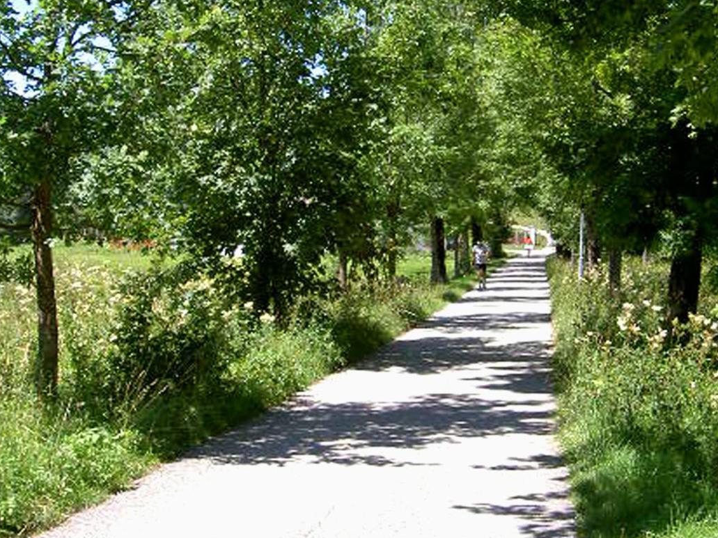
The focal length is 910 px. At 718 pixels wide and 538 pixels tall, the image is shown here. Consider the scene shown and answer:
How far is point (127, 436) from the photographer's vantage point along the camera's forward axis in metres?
7.81

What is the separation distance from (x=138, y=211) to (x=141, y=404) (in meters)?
1.98

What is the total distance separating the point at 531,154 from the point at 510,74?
2067 mm

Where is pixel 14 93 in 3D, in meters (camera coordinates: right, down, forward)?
(-2.94, -1.50, 7.81)

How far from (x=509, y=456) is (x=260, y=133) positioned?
8.20 meters

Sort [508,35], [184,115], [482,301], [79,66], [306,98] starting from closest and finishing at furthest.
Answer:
1. [79,66]
2. [184,115]
3. [306,98]
4. [508,35]
5. [482,301]

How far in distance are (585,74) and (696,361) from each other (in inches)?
321

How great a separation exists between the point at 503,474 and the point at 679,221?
5.36 metres

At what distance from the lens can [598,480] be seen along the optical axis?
681 cm

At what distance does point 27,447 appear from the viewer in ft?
22.1

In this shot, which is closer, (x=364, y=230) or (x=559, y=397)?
(x=559, y=397)

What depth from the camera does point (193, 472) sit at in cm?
773

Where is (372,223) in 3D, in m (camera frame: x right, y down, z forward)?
(0.24, -0.84, 16.66)

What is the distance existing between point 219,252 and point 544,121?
8546 mm

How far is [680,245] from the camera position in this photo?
38.2 feet

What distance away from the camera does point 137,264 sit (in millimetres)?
20046

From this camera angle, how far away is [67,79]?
301 inches

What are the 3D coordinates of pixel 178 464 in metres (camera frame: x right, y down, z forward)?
(-1.57, 1.70, 7.99)

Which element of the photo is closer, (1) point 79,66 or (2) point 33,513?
(2) point 33,513

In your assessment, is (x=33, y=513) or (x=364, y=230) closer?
(x=33, y=513)

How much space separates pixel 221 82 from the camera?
1499 cm

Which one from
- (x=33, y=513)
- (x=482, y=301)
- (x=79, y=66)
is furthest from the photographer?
(x=482, y=301)

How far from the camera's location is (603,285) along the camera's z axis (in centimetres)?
1626
